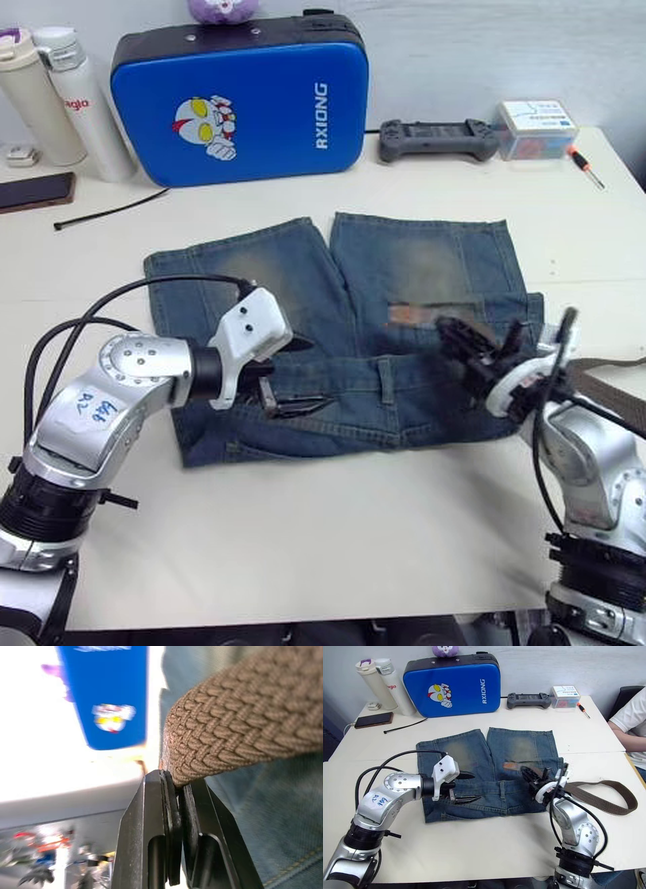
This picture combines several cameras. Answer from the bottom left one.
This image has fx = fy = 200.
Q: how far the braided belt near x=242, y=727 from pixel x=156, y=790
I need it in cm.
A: Approximately 3.3 cm.
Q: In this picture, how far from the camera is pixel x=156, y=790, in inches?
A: Approximately 2.6 in.
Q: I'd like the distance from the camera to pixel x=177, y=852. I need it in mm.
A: Approximately 63 mm.
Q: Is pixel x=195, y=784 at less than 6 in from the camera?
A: Yes.
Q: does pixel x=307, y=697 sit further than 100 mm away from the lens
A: No.
